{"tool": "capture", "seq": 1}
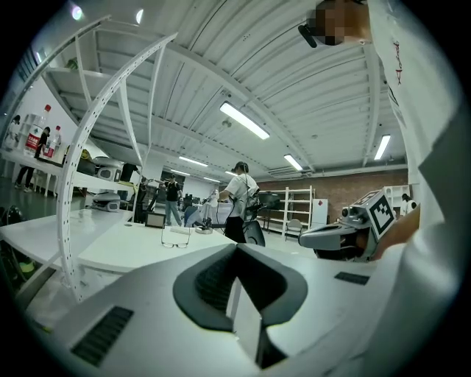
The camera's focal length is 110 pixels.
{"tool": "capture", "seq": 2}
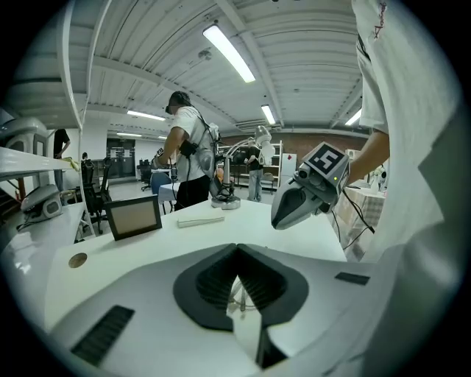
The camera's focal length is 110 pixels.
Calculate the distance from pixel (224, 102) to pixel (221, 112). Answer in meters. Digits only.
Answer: 0.52
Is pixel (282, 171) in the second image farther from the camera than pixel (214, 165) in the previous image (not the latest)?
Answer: No
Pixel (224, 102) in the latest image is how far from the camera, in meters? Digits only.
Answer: 2.86
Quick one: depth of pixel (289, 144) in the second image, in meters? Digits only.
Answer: 4.18
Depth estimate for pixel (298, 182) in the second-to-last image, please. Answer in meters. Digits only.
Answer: 4.48
